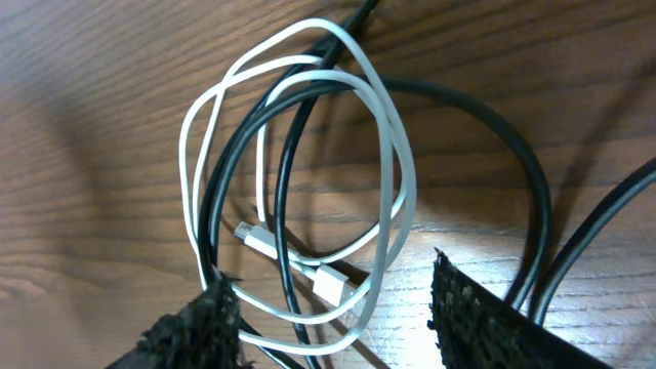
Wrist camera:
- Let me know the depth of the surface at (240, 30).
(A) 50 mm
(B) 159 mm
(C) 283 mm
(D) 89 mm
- (B) 159 mm
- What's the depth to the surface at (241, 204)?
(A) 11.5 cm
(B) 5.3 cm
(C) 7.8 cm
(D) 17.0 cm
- (D) 17.0 cm
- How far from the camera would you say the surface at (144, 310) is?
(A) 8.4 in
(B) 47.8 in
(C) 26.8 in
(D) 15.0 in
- (A) 8.4 in
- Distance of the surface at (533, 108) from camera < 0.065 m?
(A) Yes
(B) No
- (B) No
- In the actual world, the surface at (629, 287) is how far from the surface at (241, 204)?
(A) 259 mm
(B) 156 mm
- (B) 156 mm
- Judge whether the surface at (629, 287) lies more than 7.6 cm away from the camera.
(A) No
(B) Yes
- (B) Yes
